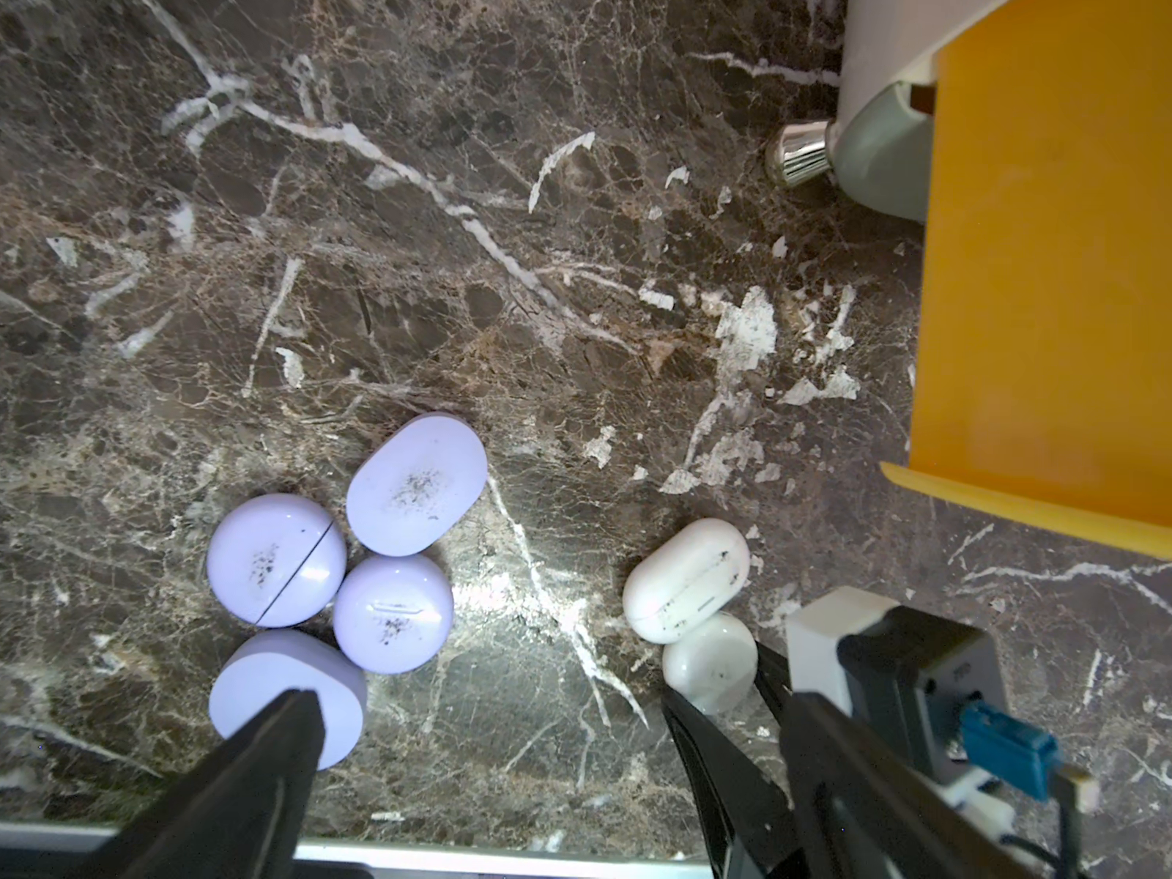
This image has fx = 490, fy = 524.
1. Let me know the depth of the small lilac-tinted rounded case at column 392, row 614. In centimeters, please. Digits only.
20.0
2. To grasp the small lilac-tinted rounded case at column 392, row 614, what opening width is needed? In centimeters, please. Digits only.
4.7
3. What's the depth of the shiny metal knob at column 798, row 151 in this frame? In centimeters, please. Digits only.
21.1
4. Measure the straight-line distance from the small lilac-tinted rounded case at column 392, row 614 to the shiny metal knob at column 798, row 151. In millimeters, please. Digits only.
250
